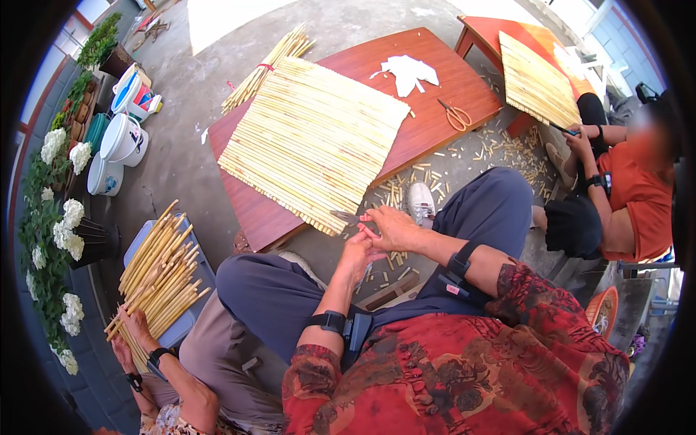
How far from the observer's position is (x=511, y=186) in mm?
302

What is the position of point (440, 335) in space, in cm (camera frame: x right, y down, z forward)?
(12.3, 16.1, 24.9)

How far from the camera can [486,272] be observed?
0.936 ft

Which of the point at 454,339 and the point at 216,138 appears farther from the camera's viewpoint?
the point at 216,138

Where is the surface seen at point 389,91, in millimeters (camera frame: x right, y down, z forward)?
(119, -366, 578)

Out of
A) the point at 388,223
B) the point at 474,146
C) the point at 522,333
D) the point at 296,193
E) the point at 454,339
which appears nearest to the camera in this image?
the point at 522,333

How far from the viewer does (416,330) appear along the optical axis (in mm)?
288

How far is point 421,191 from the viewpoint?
27.29 inches

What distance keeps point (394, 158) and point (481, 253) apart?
1.086 feet

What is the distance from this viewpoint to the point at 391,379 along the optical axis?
0.633 ft

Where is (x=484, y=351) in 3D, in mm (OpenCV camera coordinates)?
(147, 147, 176)

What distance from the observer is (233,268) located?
12.88 inches

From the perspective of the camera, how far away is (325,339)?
0.318 m

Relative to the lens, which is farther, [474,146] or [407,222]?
[474,146]

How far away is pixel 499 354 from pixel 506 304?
103 millimetres

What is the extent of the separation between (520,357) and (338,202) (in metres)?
0.467

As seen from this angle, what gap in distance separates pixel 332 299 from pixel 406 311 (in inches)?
5.24

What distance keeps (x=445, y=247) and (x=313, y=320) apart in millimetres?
265

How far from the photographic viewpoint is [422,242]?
38.0 centimetres

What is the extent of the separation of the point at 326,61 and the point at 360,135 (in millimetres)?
307

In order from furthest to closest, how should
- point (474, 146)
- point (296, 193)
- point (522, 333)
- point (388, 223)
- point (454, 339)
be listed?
point (474, 146)
point (296, 193)
point (388, 223)
point (454, 339)
point (522, 333)

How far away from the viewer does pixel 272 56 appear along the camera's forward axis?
0.750 metres

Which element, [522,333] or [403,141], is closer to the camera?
[522,333]
